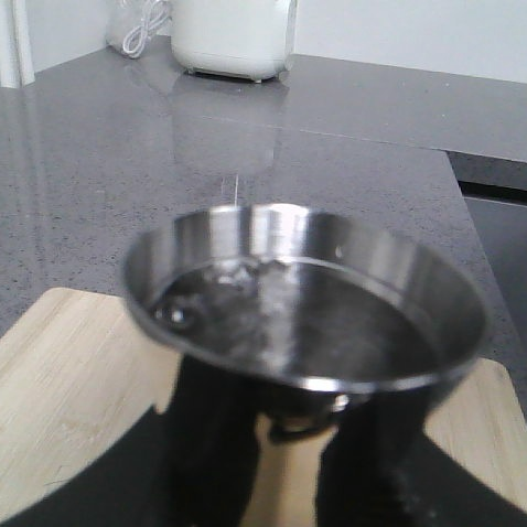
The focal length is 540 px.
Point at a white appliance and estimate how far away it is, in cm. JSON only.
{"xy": [225, 38], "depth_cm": 89.3}
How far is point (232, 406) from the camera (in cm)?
6.3
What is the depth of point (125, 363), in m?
0.285
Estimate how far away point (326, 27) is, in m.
1.201
